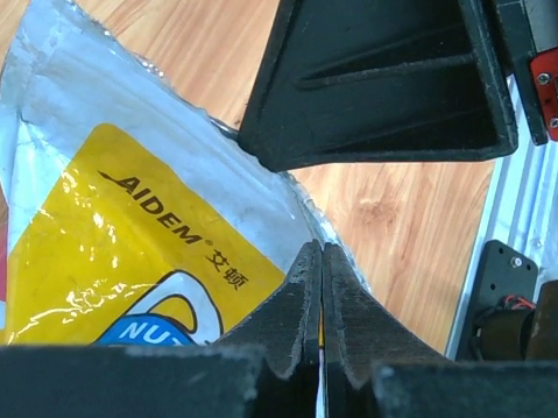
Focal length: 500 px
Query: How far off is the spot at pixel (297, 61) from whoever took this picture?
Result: 12.2 cm
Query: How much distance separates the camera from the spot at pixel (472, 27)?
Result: 8.9 cm
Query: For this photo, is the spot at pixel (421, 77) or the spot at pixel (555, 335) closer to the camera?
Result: the spot at pixel (421, 77)
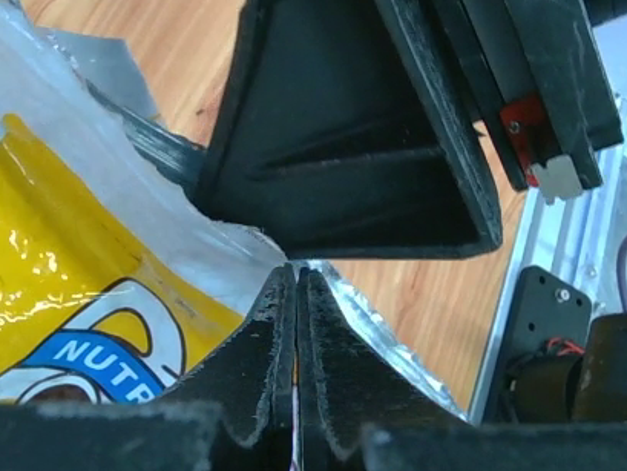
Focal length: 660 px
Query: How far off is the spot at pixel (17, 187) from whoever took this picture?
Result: 16.7 cm
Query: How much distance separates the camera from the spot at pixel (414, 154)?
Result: 12.7 cm
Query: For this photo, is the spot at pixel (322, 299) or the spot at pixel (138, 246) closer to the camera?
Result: the spot at pixel (322, 299)
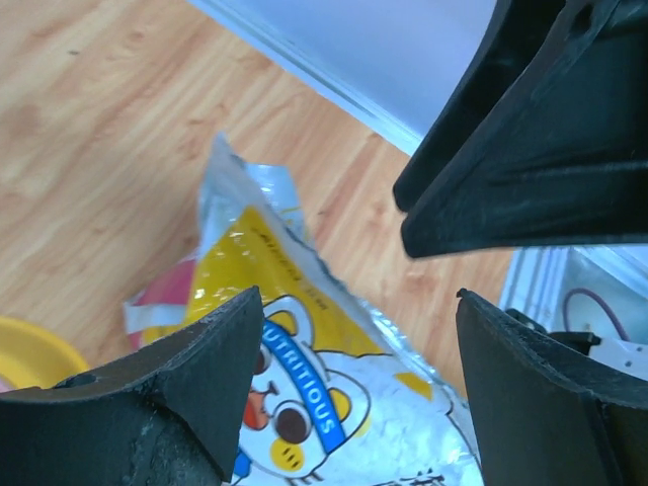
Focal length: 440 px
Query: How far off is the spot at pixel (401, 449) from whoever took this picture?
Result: 24.6 cm
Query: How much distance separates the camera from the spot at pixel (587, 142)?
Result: 12.2 cm
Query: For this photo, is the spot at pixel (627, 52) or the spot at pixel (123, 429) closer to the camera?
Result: the spot at pixel (123, 429)
